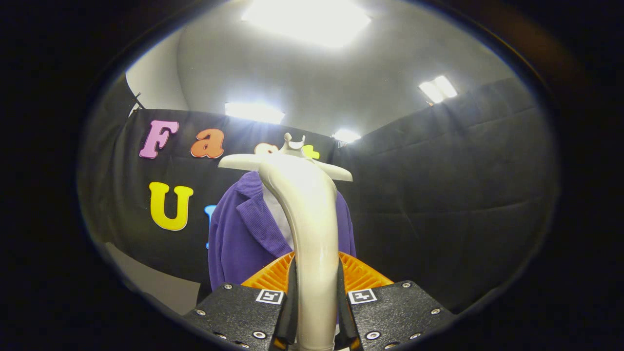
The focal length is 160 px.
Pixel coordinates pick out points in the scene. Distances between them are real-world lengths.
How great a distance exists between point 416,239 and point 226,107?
11.093 feet

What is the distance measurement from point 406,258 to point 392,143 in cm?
71.2

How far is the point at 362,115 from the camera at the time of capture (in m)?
2.86

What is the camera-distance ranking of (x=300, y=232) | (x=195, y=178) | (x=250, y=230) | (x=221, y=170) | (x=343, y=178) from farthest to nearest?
1. (x=221, y=170)
2. (x=195, y=178)
3. (x=343, y=178)
4. (x=250, y=230)
5. (x=300, y=232)

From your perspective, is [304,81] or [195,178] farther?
[304,81]

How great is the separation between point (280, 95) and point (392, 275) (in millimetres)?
2951

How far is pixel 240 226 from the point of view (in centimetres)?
30.6

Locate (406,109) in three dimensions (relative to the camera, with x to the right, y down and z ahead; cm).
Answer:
(166.4, -151.7, 231.6)

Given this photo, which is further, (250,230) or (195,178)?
(195,178)

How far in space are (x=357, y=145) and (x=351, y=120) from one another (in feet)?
7.48

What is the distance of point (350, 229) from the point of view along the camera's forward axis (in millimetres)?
419

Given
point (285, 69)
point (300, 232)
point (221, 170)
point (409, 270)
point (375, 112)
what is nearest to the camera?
point (300, 232)

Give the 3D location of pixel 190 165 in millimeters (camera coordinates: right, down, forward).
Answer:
(-746, -110, 726)

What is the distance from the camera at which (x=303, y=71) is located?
5.744 ft

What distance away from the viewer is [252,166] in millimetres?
377

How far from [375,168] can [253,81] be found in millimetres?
2307

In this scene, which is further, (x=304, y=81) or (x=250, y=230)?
(x=304, y=81)

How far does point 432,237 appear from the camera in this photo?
1.655ft

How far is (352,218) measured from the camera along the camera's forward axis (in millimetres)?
979

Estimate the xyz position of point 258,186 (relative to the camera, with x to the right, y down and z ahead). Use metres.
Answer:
(-0.128, 0.012, 0.336)

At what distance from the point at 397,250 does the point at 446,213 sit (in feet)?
1.02

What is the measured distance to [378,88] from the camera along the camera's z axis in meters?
2.04

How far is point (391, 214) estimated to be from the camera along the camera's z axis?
73.1 centimetres
